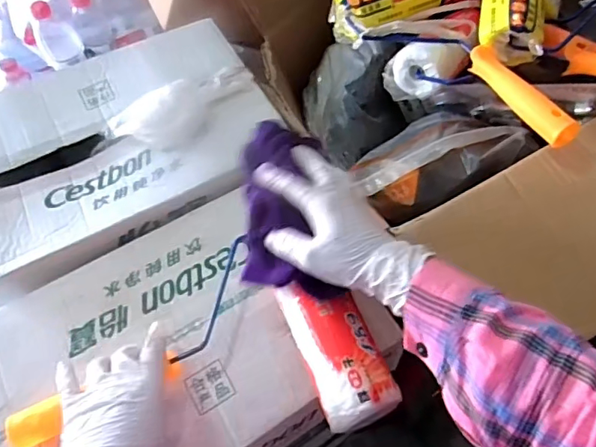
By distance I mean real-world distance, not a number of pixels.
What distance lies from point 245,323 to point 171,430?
0.14 metres

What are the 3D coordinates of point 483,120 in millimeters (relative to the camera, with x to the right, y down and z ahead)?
(239, -132, 655)

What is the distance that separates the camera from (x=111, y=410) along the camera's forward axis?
433 millimetres

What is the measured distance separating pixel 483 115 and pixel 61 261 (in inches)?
20.75

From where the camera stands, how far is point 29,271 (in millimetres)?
599

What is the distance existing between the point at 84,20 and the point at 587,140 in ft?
2.81

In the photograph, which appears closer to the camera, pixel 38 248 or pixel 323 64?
pixel 38 248

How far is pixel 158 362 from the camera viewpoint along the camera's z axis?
0.48 metres

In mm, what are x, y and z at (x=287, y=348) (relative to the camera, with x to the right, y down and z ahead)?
(-10, 127, 553)

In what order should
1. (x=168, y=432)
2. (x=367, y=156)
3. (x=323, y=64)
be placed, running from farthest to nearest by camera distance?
(x=323, y=64) > (x=367, y=156) > (x=168, y=432)

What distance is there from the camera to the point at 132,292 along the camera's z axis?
0.59 m

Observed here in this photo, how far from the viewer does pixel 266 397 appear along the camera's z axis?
53.7 centimetres

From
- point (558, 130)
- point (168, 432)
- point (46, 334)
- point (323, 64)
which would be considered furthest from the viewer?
point (323, 64)

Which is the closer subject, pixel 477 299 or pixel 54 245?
pixel 477 299

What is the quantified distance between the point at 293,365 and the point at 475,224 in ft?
0.82

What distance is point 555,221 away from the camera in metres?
0.55

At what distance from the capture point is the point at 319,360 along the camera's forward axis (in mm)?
484

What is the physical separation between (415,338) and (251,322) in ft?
0.67

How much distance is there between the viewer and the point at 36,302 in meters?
0.59

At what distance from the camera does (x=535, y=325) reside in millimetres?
365

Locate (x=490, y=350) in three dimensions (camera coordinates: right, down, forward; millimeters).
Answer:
(131, 86, 355)

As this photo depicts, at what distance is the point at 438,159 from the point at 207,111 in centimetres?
28.8

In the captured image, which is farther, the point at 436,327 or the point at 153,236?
the point at 153,236
